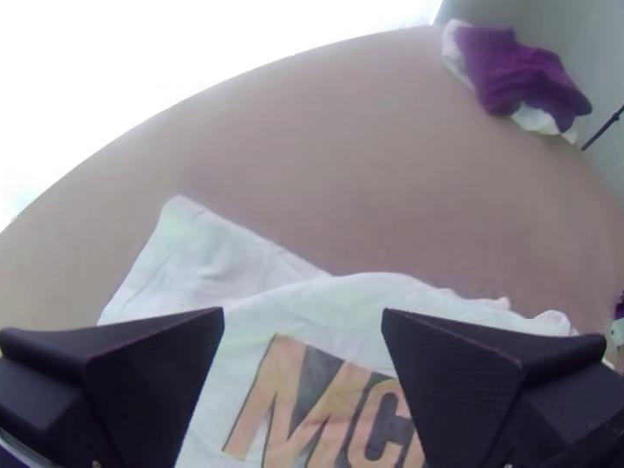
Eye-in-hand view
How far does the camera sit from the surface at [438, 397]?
7.1 centimeters from the camera.

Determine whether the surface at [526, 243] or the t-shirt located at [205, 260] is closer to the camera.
It looks like the t-shirt located at [205, 260] is nearer.

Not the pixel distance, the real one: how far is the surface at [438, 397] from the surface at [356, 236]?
About 21.8 centimeters apart.

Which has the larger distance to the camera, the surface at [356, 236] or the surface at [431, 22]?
The surface at [431, 22], it's more distant.

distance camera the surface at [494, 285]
It's roughly 28.0 centimeters from the lens.

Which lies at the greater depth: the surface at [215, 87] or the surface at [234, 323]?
The farther one is the surface at [215, 87].

